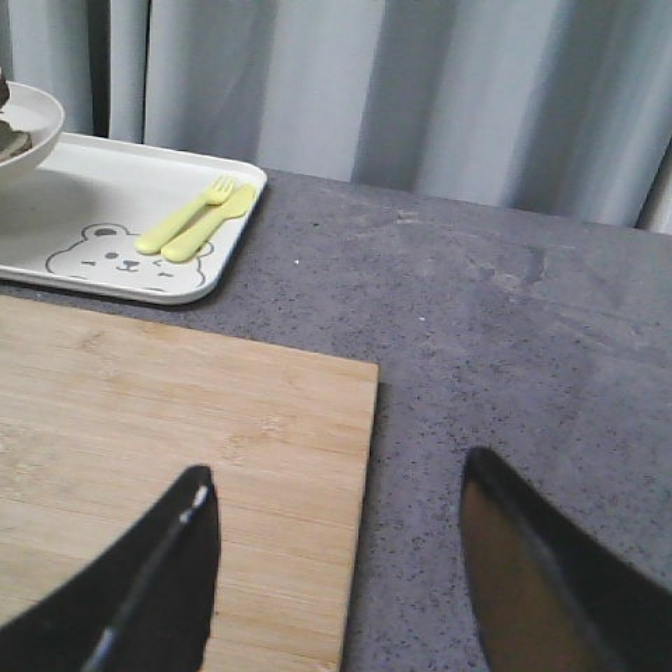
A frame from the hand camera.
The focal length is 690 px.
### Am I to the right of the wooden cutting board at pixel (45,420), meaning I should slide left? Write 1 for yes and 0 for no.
1

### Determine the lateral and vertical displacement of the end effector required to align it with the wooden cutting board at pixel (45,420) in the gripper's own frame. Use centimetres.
left 15.1 centimetres / down 10.2 centimetres

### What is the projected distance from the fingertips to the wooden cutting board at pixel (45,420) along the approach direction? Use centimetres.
approximately 21.5 centimetres

